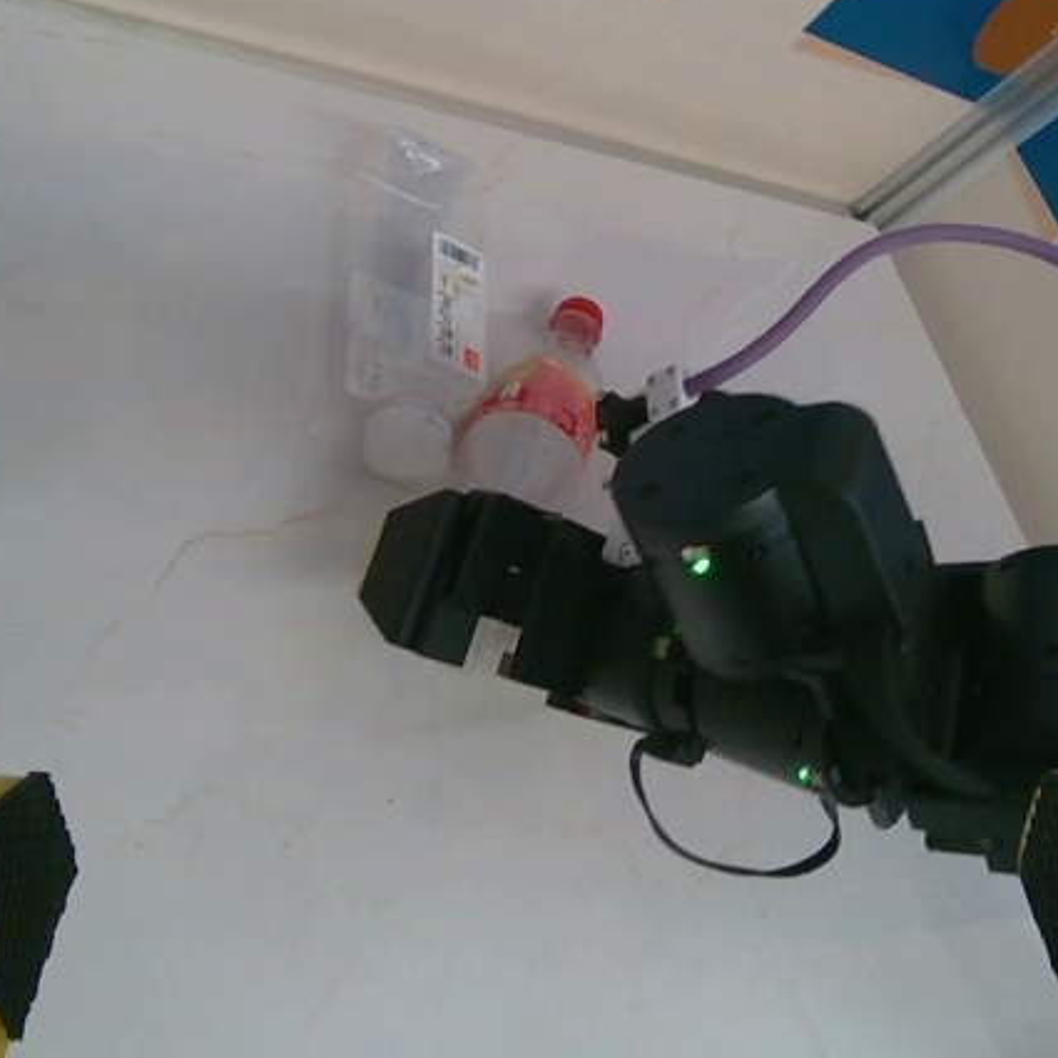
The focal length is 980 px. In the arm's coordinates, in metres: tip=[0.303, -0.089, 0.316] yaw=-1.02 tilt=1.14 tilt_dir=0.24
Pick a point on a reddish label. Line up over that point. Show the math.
Reddish label: at (526, 399)
Spot straight below the gripper: (8, 1031)
Error right in the image ≈ 0.154 m
Error up in the image ≈ 0.274 m
Image right, in the arm's axes = (cos(yaw), sin(yaw)) = (cos(-1.02), sin(-1.02)) = (0.523, -0.852)
Image up, in the arm's axes = (-sin(yaw), cos(yaw)) = (0.852, 0.523)
Move = error right × image right + error up × image up = 0.154 × (0.523, -0.852) + 0.274 × (0.852, 0.523) = (0.314, 0.012) m
New position = tip + move = (0.303, -0.089) + (0.314, 0.012) = (0.617, -0.077) m
Length of the move = √(0.314² + 0.012²) = 0.314 m
Lined up already (within 0.02 m)? 0.314 ≥ 0.02, so no
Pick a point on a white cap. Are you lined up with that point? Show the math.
White cap: at (407, 444)
Spot straight below the gripper: (8, 1031)
Error right in the image ≈ 0.101 m
Error up in the image ≈ 0.239 m
Image right, in the arm's axes = (cos(yaw), sin(yaw)) = (cos(-1.02), sin(-1.02)) = (0.523, -0.852)
Image up, in the arm's axes = (-sin(yaw), cos(yaw)) = (0.852, 0.523)
Move = error right × image right + error up × image up = 0.101 × (0.523, -0.852) + 0.239 × (0.852, 0.523) = (0.256, 0.039) m
New position = tip + move = (0.303, -0.089) + (0.256, 0.039) = (0.559, -0.050) m
Length of the move = √(0.256² + 0.039²) = 0.259 m
Lined up (within 0.02 m)? 0.259 ≥ 0.02, so no
